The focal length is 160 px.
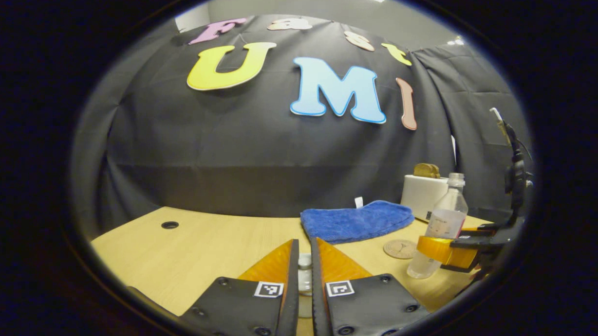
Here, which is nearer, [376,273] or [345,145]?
[376,273]

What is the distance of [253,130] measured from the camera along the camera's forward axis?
46.6 cm

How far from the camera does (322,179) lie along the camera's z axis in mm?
505

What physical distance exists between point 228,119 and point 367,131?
1.615 feet

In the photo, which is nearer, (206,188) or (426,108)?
(206,188)

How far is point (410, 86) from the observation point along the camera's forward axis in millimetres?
554

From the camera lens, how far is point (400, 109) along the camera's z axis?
0.54 meters

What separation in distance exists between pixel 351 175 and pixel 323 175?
106mm

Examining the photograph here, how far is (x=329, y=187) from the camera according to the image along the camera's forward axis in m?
0.51

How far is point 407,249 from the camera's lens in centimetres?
23.3

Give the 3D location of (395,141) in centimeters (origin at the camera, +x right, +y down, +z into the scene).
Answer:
(39.1, -12.5, 54.0)

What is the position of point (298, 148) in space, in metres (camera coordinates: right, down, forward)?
(-0.001, -0.070, 0.490)

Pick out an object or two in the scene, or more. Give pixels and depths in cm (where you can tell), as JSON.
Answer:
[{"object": "blue cloth", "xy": [356, 220], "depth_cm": 39.7}, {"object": "round coaster", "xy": [400, 248], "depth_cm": 24.7}, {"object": "lid", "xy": [305, 273]}]

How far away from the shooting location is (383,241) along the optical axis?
0.30 m

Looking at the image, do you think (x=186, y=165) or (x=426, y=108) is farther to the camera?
(x=426, y=108)

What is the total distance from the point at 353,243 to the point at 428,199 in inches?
12.09

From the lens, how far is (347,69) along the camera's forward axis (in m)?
0.51

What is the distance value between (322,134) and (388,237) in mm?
409
